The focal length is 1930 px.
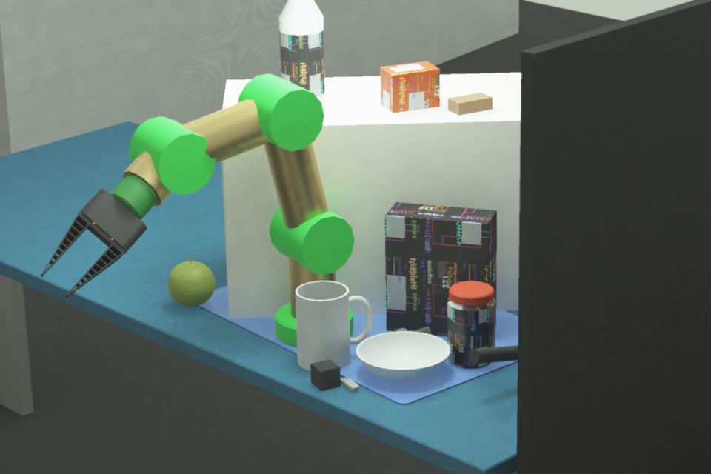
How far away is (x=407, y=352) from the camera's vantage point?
9.479 ft

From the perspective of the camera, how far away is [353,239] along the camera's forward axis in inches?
114.69

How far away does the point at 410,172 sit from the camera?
9.759ft

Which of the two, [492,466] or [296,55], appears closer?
[492,466]

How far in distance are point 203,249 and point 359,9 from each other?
12.951 feet

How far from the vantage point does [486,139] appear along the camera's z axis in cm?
295.9

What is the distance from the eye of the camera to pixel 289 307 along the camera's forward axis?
299.8 centimetres

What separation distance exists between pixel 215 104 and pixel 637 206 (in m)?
4.221

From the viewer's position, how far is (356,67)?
724.6cm

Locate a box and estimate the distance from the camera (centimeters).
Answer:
[409, 87], 299.3 centimeters

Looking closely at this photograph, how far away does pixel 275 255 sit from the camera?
3.017 meters

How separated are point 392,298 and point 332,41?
4.206 m

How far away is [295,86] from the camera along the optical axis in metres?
2.802

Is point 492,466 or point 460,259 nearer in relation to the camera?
point 492,466

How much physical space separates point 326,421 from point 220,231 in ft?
4.389

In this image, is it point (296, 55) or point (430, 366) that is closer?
point (430, 366)

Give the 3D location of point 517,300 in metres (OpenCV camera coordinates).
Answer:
(0.257, 0.100, 3.054)

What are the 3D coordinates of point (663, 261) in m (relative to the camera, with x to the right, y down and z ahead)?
(0.414, 0.033, 2.586)
